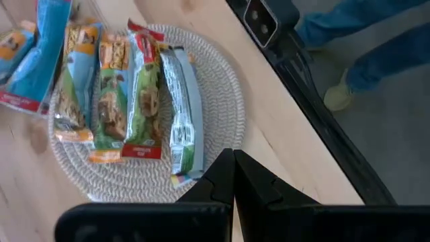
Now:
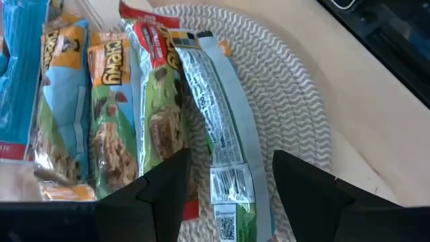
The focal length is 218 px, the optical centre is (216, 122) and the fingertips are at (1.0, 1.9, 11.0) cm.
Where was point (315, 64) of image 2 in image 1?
[244, 77]
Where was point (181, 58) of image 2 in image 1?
[162, 60]
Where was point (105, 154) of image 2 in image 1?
[106, 112]
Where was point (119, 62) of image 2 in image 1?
[121, 56]
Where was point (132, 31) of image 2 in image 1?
[134, 38]
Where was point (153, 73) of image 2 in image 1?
[144, 66]
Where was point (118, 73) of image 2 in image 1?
[120, 63]
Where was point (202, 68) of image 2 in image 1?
[174, 68]
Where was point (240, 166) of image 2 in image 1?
[189, 125]
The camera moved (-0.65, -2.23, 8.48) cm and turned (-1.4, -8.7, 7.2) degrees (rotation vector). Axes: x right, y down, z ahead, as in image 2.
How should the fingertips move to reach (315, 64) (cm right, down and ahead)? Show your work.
Match in image 1: (244, 77)
Lens distortion: small
With the camera's turn undone = (244, 77) rotated by (1.4, 8.7, -7.2) degrees = (272, 65)
Parallax in x = 272 − 315 = -43 px
Pixels from centre = 272 − 216 = 56 px
Depth = (focal length × move right − pixels from centre × move ahead) ÷ parallax = (218 × (-0.65) − 56 × 8.48) ÷ (-43) = (-141.7 − 474.88) ÷ (-43) = -616.58 ÷ (-43) = 14.3 cm
Right of the camera = (x − centre x) × depth ÷ focal length = (315 − 216) × 14.3 ÷ 218 = 6.5 cm
Down from the camera = (y − centre y) × depth ÷ focal length = (64 − 122) × 14.3 ÷ 218 = -3.8 cm
Offset = (right, down, depth) − fingertips = (6.5, -3.8, 14.3) − (1.0, 1.9, 11.0) = (5.5, -5.7, 3.3) cm
Would closing now pinch that exact spot? no
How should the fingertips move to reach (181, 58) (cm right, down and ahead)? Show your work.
Match in image 1: (162, 60)
Lens distortion: small
With the camera's turn undone = (162, 60) rotated by (1.4, 8.7, -7.2) degrees = (188, 61)
Parallax in x = 188 − 181 = 7 px, too small to triangulate
Depth by eye ≈ 11.8 cm
Right of the camera = (x − centre x) × depth ÷ focal length = (181 − 216) × 11.8 ÷ 218 = -1.9 cm
Down from the camera = (y − centre y) × depth ÷ focal length = (58 − 122) × 11.8 ÷ 218 = -3.5 cm
Offset = (right, down, depth) − fingertips = (-1.9, -3.5, 11.8) − (1.0, 1.9, 11.0) = (-2.9, -5.4, 0.8) cm
Would closing now pinch that exact spot? no
